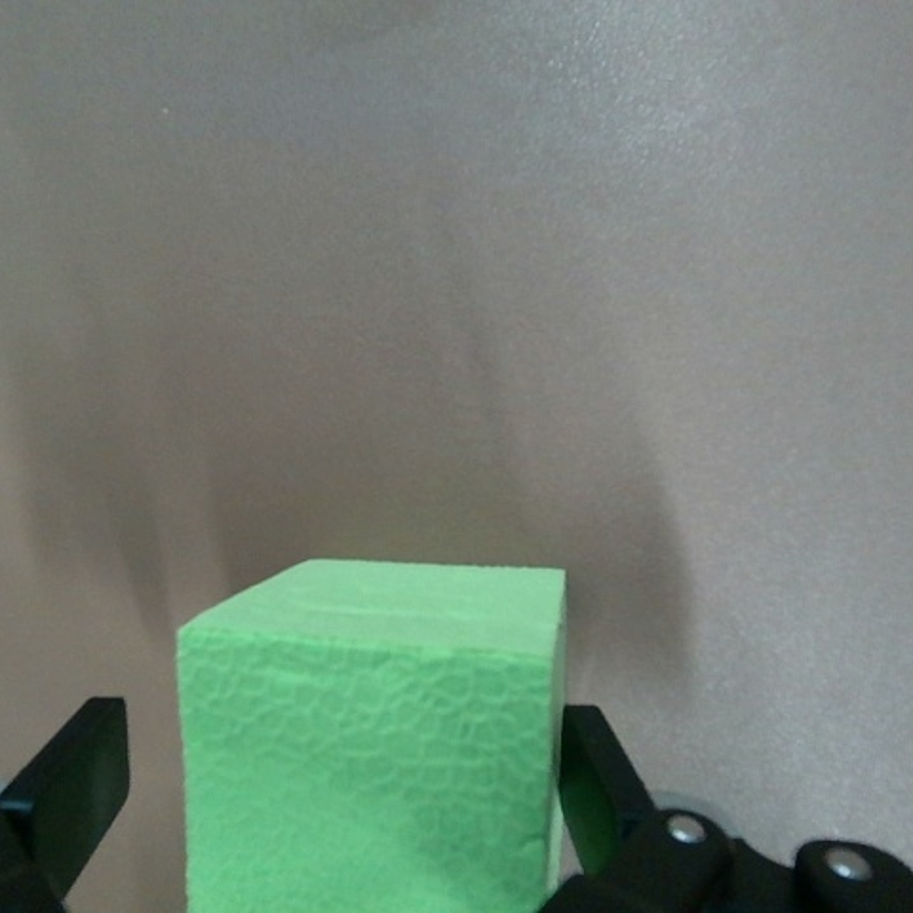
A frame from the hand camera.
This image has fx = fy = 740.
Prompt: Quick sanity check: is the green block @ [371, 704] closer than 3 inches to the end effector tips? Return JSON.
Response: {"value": true}

